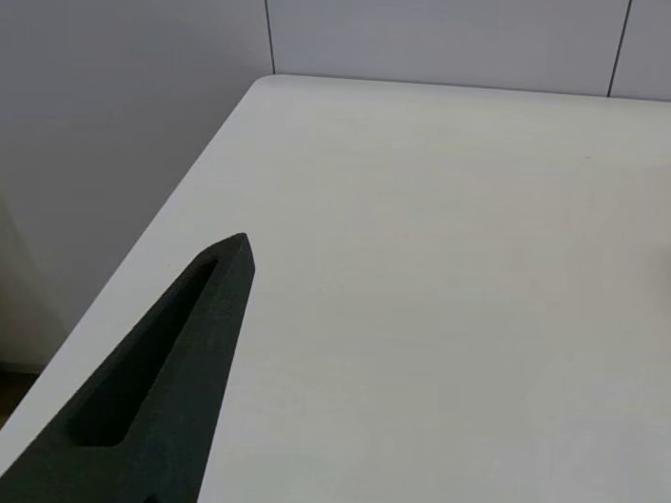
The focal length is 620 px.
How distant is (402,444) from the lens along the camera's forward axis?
13.40 inches

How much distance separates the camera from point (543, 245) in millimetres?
480

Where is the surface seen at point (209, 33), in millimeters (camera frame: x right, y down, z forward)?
(-143, -256, 772)

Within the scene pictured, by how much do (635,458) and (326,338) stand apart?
20.5cm

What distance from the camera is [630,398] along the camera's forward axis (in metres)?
0.35

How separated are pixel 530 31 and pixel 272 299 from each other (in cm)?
45.9

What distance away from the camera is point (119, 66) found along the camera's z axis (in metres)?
0.83

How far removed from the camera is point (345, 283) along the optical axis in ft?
1.49

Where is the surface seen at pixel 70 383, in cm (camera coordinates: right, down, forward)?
(-15.2, 7.8, 38.9)

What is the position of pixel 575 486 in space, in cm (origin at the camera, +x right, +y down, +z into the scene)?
(12.9, 12.7, 31.0)

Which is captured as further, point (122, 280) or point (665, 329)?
point (122, 280)

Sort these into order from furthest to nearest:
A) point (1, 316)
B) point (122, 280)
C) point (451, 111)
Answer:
1. point (1, 316)
2. point (451, 111)
3. point (122, 280)

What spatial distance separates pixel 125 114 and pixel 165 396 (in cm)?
85.2

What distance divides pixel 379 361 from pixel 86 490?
12.92 inches

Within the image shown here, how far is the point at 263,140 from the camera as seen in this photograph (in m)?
0.63

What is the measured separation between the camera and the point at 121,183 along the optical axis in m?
0.95

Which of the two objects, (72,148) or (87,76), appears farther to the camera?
(72,148)

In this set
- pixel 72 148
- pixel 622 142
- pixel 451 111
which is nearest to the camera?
pixel 622 142

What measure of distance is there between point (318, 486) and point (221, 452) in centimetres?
5.9

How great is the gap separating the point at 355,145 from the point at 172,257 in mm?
223

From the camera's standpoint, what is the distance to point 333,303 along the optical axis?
43.8 cm

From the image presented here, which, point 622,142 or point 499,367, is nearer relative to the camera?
point 499,367

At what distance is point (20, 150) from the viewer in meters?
0.96
